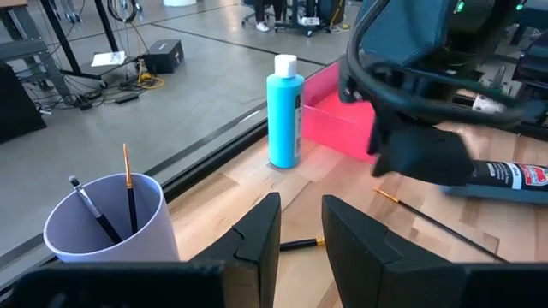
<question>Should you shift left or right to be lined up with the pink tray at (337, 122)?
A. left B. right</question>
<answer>B</answer>
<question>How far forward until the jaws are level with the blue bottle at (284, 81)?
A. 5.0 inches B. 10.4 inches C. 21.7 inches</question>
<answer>B</answer>
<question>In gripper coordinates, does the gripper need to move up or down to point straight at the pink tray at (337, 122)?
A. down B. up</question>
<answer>A</answer>
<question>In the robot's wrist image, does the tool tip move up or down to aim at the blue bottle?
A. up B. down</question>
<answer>A</answer>
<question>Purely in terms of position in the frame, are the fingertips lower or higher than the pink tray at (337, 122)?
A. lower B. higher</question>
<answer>A</answer>
